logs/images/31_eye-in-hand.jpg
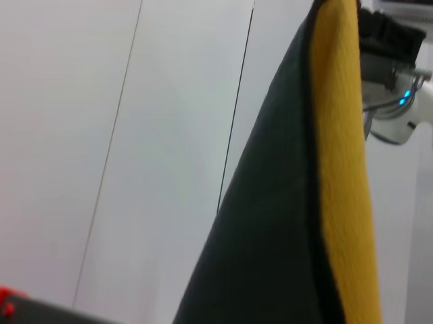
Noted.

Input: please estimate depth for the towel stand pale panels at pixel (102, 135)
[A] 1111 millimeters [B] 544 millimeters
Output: [B] 544 millimeters
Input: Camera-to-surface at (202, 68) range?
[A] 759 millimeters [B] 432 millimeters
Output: [A] 759 millimeters
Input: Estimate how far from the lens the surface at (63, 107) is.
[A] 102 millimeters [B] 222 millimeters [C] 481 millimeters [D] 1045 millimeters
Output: [C] 481 millimeters
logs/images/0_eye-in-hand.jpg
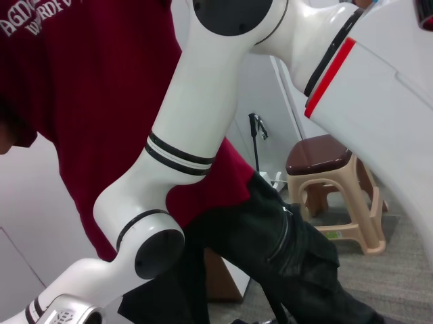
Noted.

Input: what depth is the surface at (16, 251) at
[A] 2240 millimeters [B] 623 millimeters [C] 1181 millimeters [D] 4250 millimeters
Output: [C] 1181 millimeters
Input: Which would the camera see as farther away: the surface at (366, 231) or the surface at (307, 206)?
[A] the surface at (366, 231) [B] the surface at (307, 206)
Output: [B] the surface at (307, 206)
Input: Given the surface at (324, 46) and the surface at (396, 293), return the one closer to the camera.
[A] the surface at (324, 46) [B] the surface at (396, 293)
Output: [A] the surface at (324, 46)
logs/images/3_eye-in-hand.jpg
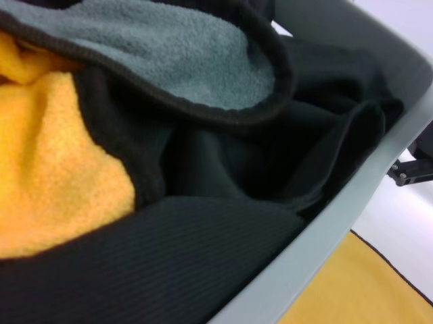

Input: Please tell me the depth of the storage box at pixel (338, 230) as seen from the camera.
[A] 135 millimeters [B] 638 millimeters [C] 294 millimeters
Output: [A] 135 millimeters
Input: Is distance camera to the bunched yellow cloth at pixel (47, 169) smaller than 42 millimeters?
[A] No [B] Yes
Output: [A] No
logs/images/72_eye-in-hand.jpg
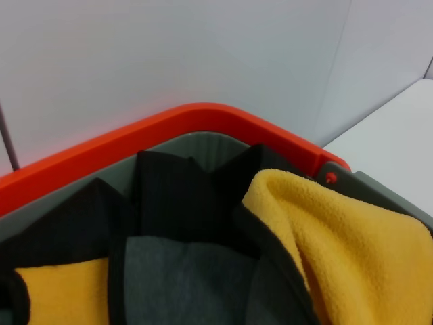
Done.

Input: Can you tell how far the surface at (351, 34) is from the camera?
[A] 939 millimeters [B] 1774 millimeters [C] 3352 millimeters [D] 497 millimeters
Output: [D] 497 millimeters
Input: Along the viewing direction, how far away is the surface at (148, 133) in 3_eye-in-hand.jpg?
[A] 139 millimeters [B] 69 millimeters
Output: [A] 139 millimeters
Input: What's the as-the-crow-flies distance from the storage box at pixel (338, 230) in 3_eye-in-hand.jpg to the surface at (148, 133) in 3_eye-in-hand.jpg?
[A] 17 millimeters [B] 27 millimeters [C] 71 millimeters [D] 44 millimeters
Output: [C] 71 millimeters
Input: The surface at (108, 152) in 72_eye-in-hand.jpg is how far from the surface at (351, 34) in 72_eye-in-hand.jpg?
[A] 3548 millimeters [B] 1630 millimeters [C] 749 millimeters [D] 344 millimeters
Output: [D] 344 millimeters
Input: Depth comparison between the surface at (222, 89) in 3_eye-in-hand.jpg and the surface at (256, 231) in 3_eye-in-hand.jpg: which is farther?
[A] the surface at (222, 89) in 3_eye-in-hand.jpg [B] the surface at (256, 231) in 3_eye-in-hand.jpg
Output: [A] the surface at (222, 89) in 3_eye-in-hand.jpg
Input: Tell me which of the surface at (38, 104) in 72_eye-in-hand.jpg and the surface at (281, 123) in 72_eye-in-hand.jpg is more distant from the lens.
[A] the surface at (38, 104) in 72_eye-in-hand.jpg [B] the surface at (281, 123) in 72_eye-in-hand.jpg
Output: [B] the surface at (281, 123) in 72_eye-in-hand.jpg
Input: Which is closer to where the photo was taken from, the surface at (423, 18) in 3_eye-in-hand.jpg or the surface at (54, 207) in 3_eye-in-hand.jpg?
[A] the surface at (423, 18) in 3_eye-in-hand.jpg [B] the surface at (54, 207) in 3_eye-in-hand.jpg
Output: [B] the surface at (54, 207) in 3_eye-in-hand.jpg
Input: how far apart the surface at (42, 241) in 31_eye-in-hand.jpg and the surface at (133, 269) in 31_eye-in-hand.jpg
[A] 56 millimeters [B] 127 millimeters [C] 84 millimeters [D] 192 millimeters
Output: [D] 192 millimeters
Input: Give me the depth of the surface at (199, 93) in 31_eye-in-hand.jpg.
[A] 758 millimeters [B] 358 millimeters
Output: [A] 758 millimeters
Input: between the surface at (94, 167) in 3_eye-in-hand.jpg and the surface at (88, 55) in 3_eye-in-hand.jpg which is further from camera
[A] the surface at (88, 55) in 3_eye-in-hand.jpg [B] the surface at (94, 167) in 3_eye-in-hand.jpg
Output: [A] the surface at (88, 55) in 3_eye-in-hand.jpg
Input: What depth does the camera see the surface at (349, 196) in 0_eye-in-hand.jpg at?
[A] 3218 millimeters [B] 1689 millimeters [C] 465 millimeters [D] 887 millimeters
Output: [B] 1689 millimeters
